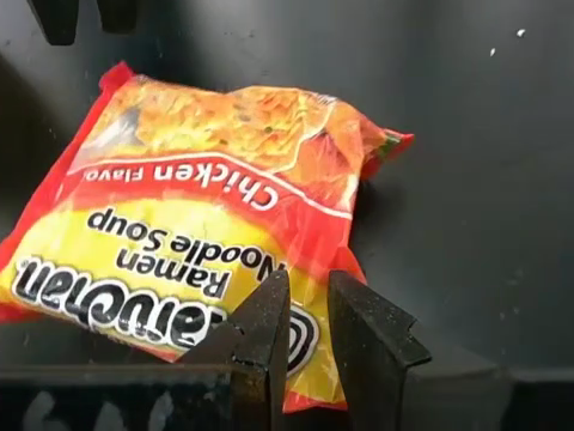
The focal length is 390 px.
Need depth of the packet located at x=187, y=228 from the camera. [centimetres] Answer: About 11.5 centimetres.
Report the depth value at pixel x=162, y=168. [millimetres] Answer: The camera is 127 millimetres from pixel x=162, y=168.
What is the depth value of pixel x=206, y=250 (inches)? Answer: 4.4 inches or so.
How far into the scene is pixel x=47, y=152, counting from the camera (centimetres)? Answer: Maybe 19.5 centimetres.
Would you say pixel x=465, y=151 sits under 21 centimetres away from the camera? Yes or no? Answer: yes
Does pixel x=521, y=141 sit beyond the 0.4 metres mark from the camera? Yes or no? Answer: no
